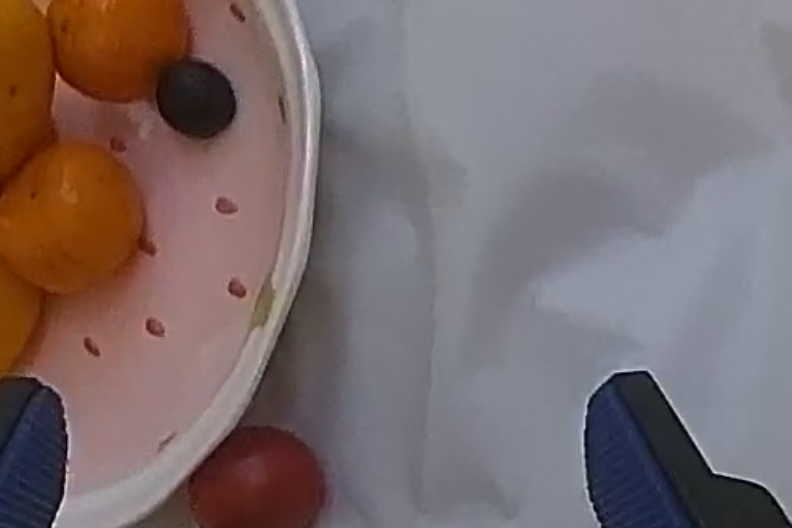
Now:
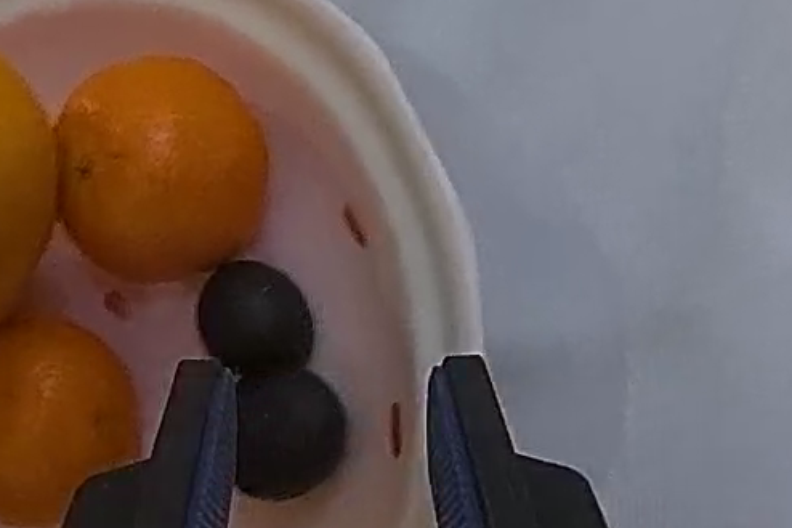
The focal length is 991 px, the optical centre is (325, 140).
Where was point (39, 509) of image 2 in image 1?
[81, 262]
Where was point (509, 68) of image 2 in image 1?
out of view
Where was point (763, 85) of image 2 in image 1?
out of view
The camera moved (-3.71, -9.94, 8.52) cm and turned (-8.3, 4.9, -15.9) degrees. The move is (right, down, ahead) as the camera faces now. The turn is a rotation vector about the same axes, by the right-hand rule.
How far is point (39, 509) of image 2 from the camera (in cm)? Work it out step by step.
In image 1: (81, 262)
Lens distortion: too large to triangulate
Depth by eye ≈ 17.5 cm
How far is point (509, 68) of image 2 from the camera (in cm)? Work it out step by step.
In image 1: out of view, so can't triangulate
Depth by eye ≈ 17.3 cm
